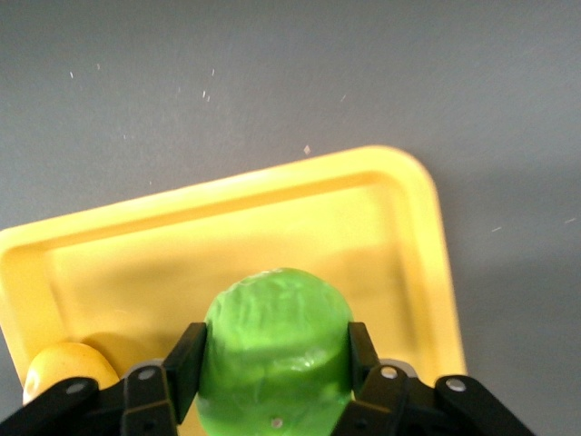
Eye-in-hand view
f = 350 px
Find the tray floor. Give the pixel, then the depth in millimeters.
(273, 245), 244 mm
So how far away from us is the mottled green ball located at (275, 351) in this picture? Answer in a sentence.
The distance between the camera and the mottled green ball located at (275, 351) comes out to 128 mm.
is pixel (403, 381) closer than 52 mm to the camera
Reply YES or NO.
NO.
